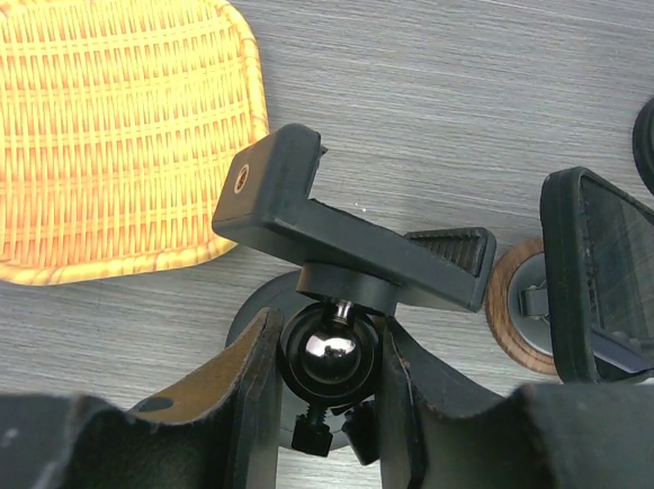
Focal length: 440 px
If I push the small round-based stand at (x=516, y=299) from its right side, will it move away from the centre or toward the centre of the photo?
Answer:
toward the centre
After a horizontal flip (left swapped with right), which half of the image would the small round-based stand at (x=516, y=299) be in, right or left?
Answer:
left
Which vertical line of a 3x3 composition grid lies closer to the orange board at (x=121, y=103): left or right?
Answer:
left
